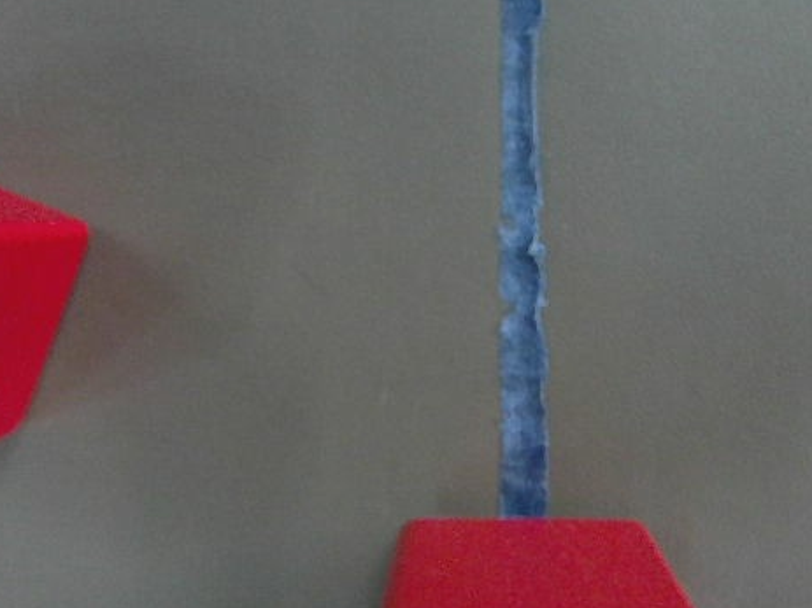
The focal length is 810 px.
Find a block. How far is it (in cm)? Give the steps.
Location: (481, 587)
Opposite edges: (388, 587), (681, 587)
Apparent span = 681 − 388 = 293 px
Real span ≈ 4.8 cm
Distance = focal length × real span ÷ apparent span = 810 × 4.8 ÷ 293 = 13.3 cm
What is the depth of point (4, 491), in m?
0.180
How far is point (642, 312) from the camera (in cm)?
17.1
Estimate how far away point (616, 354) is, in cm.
17.1
